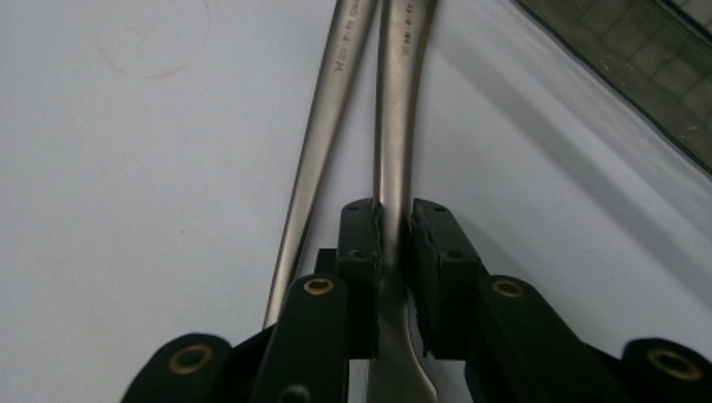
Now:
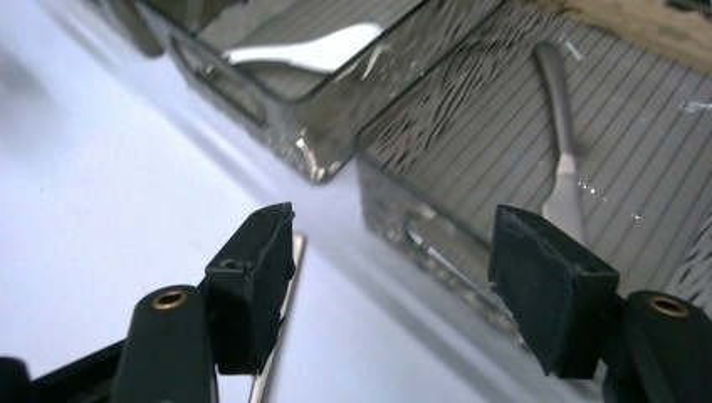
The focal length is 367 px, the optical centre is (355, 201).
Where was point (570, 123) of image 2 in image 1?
out of view
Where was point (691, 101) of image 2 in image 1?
out of view
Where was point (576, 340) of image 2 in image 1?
on the gripper
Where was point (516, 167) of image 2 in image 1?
out of view
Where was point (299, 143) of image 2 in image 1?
out of view
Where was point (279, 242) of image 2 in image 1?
on the gripper
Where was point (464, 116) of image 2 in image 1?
out of view
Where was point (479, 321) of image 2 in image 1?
[663, 145]
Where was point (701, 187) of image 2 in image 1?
out of view
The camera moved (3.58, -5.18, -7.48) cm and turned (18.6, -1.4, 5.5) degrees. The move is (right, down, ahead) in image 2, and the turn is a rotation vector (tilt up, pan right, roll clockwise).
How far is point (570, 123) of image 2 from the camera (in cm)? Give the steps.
Same point in image 1: out of view, so can't triangulate
Depth by eye ≈ 23.8 cm
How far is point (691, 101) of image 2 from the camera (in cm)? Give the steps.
Same point in image 1: out of view, so can't triangulate
Depth by eye ≈ 24.2 cm
